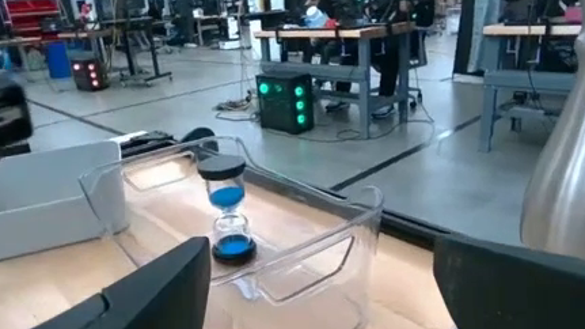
| the blue-sand timer from gripper fingertips | 306 millimeters |
